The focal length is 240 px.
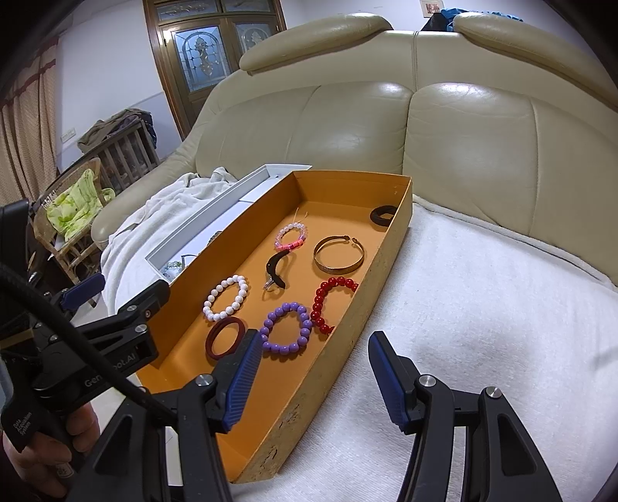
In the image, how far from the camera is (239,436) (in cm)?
17.1

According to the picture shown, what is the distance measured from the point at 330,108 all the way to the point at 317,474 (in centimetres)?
59.9

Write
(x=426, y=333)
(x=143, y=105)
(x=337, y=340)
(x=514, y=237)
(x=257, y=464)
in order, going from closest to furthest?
1. (x=257, y=464)
2. (x=337, y=340)
3. (x=426, y=333)
4. (x=514, y=237)
5. (x=143, y=105)

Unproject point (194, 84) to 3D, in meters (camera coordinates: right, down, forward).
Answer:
(-1.433, -2.280, 1.943)

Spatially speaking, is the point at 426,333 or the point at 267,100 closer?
the point at 426,333

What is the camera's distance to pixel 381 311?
0.754 ft

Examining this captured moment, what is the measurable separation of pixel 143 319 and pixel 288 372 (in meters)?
0.137

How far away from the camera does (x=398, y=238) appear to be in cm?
26.3

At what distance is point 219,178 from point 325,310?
20.73 inches

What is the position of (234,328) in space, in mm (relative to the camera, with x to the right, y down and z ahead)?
(-88, 63, 252)

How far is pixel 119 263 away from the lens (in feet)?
1.432

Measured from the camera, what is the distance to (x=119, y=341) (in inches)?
3.48

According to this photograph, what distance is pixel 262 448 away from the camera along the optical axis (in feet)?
0.380

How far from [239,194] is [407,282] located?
1.284 ft

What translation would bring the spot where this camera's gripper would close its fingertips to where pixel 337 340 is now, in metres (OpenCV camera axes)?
(0.017, 0.014, 0.040)

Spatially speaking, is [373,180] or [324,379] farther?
[373,180]

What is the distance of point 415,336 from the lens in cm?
20.2

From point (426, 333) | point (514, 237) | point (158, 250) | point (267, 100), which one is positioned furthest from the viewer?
point (267, 100)

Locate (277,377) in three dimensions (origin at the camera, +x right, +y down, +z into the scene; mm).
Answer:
(-33, 98, 205)

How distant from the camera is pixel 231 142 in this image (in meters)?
0.594

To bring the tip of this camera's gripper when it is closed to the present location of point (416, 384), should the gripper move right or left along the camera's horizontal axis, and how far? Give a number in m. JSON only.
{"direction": "right", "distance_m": 0.036}

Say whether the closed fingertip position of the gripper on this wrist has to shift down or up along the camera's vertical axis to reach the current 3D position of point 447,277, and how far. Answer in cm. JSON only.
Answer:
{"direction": "up", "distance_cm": 3.1}

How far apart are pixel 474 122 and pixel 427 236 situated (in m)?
0.228

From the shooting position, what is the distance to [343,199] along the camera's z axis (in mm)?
365

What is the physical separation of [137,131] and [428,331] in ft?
7.214

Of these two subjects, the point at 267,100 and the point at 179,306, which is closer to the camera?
the point at 179,306

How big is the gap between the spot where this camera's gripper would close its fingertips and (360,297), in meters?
0.073
